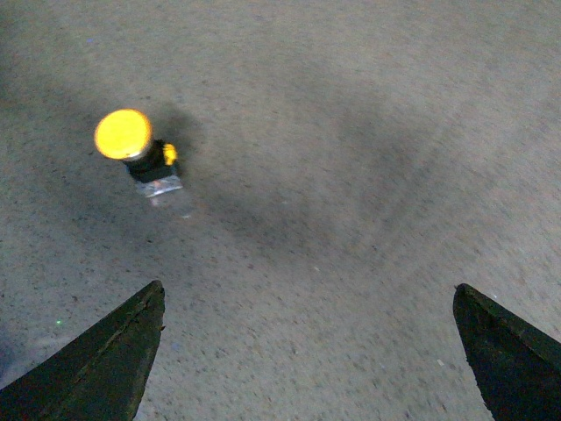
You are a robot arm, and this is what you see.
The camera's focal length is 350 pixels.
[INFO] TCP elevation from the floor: 0.163 metres.
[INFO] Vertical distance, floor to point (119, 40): 0.000 metres.
